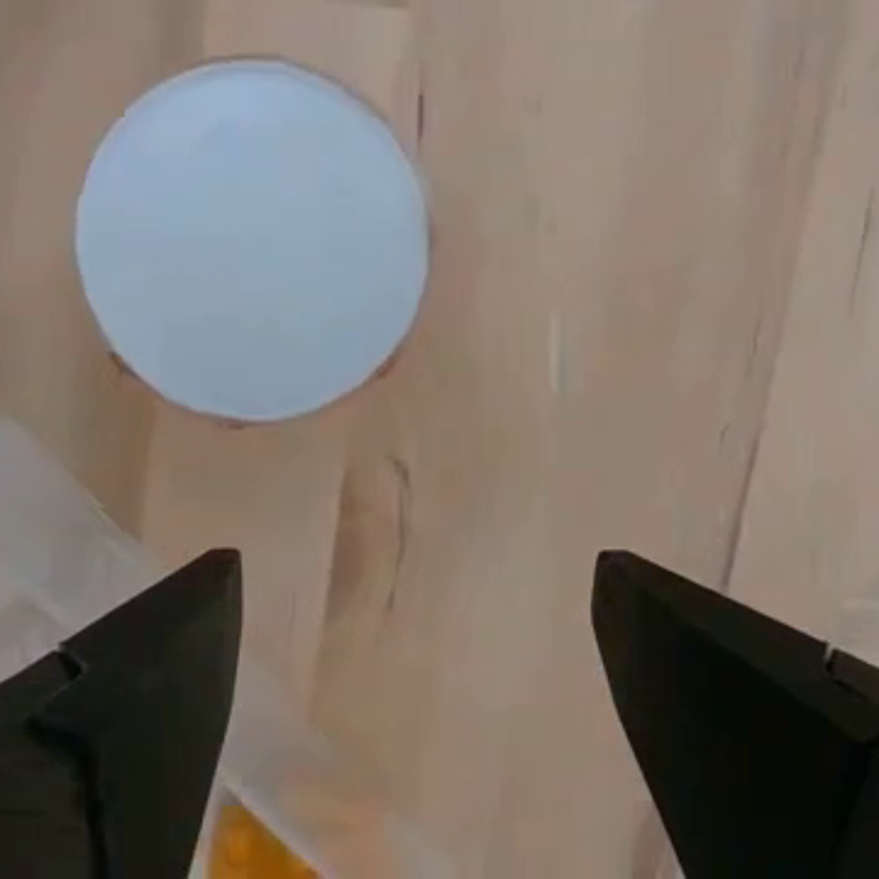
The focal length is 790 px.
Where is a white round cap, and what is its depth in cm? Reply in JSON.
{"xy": [252, 216], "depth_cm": 9.9}
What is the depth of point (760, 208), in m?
0.170
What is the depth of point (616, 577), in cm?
9.8
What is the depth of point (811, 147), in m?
0.169
